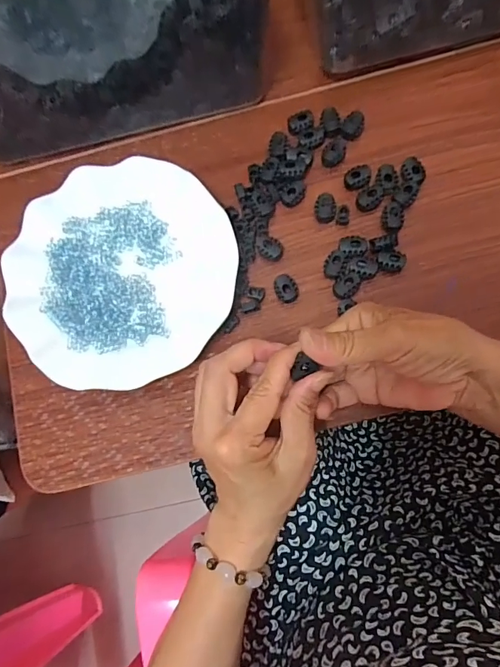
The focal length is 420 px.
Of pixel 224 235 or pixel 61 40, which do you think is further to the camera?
pixel 61 40

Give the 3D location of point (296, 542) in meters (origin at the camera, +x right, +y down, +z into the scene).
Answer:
(0.045, 0.203, 0.383)

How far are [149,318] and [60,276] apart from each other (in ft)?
0.263

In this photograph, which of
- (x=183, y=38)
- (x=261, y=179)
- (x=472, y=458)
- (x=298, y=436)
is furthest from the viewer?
(x=472, y=458)

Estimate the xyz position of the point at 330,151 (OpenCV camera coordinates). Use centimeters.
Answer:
(6.8, -14.8, 37.3)

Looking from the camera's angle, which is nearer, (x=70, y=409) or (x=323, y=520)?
(x=70, y=409)

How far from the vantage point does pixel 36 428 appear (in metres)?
0.346

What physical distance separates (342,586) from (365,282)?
0.872 feet

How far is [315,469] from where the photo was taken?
16.52 inches

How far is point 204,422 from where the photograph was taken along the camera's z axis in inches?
10.01

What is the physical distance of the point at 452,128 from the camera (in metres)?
0.378

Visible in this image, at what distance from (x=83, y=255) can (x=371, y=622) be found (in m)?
0.379

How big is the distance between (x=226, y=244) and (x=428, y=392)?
189mm

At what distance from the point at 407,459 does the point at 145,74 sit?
43.5 cm

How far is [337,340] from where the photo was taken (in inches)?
10.07

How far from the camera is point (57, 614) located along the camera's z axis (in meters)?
0.707

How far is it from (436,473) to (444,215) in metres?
0.245

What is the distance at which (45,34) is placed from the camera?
0.403m

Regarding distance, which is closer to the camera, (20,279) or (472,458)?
(20,279)

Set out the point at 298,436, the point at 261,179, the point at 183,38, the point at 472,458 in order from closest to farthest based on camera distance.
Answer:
the point at 298,436, the point at 183,38, the point at 261,179, the point at 472,458

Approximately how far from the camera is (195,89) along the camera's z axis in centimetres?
38.3

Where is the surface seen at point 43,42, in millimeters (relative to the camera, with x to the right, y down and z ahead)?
(-172, -241, 402)

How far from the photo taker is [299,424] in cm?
26.2
